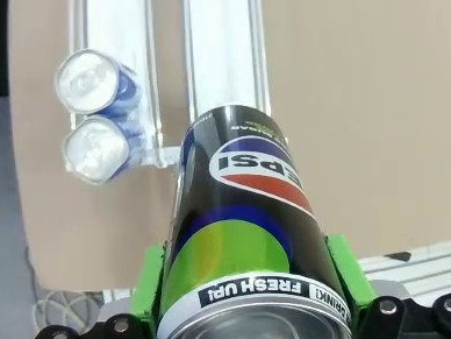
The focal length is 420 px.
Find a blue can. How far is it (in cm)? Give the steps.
Pixel: (102, 148)
Opposite edges: (103, 117), (103, 183)
Size in the image = 183 − 117 = 66 px
Physical size ≈ 5.2 cm
Depth = focal length × physical size ÷ size in the image = 420 × 5.2 ÷ 66 = 33.1 cm
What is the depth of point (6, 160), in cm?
130.9
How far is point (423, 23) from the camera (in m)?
0.480
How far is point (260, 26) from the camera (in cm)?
46.5
